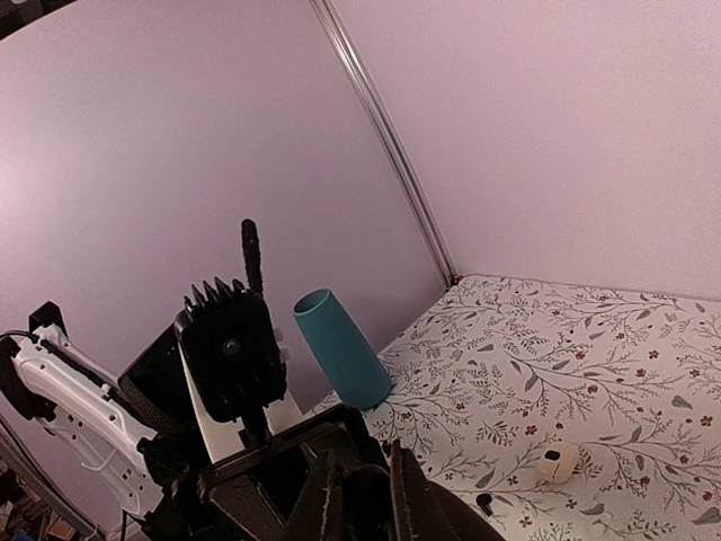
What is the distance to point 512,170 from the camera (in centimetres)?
65.1

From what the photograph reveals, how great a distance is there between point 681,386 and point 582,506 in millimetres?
207

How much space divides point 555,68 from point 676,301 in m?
0.418

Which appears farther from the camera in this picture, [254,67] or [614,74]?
[254,67]

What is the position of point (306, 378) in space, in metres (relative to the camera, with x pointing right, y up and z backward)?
(-0.113, -0.227, -0.769)

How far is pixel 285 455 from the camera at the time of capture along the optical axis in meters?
0.146

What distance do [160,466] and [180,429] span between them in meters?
0.072

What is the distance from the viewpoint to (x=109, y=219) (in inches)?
22.34

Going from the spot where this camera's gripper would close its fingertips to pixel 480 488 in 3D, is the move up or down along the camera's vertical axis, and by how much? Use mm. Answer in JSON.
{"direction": "down", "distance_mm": 219}

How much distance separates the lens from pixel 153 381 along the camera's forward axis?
197mm

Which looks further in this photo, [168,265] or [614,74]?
[168,265]

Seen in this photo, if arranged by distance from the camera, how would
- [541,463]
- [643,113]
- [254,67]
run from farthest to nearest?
[254,67] > [643,113] > [541,463]

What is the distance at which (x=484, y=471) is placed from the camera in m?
0.425

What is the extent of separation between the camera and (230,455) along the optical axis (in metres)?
0.159

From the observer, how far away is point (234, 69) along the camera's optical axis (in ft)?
2.174

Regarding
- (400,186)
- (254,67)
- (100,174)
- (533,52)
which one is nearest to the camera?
(533,52)

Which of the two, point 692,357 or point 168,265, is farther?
point 168,265

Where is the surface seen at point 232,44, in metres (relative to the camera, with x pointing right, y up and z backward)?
(-0.259, 0.449, -0.653)

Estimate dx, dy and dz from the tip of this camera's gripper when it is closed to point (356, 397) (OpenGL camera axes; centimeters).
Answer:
(-1.0, -16.8, -54.0)

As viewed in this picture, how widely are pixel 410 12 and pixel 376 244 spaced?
494 millimetres

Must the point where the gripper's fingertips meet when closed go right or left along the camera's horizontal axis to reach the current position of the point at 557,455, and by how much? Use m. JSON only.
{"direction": "right", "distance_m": 0.226}

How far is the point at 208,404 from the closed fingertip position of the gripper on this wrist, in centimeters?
7.2

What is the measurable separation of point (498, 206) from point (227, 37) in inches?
25.46

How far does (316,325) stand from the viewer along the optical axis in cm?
58.7

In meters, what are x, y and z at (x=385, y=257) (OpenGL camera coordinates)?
(0.054, 0.024, -0.869)

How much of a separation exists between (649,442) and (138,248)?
0.813m

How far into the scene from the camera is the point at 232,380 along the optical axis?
0.137 m
